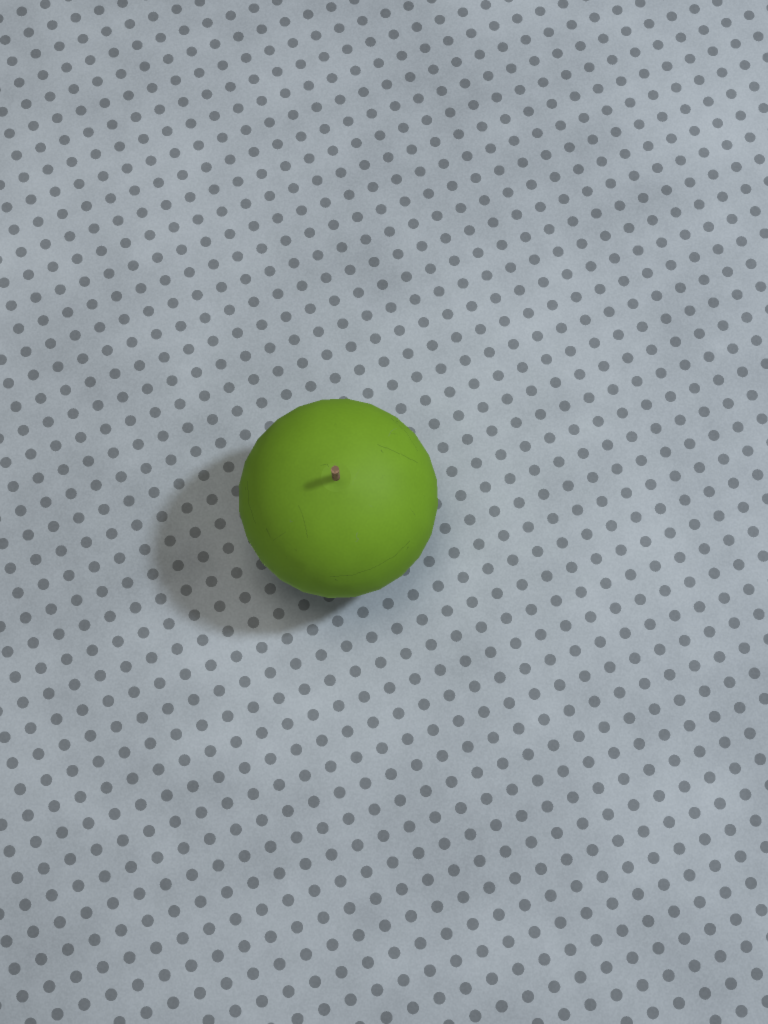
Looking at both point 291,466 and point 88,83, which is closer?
point 291,466

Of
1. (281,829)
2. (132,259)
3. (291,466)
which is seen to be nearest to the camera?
(291,466)

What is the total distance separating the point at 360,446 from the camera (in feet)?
1.584

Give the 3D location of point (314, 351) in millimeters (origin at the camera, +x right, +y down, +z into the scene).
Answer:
(-25, -58, 551)

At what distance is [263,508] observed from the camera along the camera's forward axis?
48.6 cm

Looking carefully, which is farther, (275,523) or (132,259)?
(132,259)

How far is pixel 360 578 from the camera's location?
0.490 m

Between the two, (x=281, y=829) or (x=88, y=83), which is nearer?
(x=281, y=829)

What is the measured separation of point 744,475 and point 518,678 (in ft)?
0.356

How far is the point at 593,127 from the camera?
570 mm

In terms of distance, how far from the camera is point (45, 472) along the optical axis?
542 millimetres

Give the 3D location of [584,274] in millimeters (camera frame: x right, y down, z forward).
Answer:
(73, -87, 558)

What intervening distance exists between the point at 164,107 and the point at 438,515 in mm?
185

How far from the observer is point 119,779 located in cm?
52.0

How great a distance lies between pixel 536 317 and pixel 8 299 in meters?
0.192

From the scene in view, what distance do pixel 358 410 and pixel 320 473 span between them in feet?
0.091

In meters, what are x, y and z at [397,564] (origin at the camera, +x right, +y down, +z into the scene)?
(0.004, 0.017, 0.493)

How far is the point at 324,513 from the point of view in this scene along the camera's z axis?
0.478 metres

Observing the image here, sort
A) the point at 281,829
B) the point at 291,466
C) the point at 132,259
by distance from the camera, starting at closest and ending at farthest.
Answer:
the point at 291,466, the point at 281,829, the point at 132,259

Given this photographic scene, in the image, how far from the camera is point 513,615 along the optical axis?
0.532 metres

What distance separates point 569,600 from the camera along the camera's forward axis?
53.3cm

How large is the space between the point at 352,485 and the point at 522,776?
0.397ft
